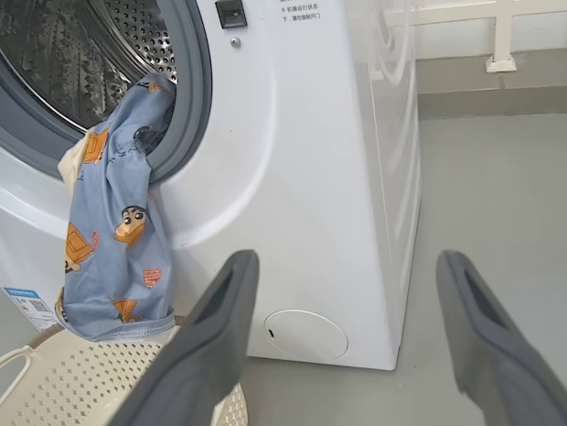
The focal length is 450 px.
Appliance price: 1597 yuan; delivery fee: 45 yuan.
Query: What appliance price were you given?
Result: The appliance price is 1597 yuan.
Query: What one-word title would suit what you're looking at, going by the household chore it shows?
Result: Laundry
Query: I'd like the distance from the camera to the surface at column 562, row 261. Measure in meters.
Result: about 0.643m
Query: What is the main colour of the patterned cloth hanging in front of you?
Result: The cloth is mainly blue.
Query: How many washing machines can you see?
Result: Just one
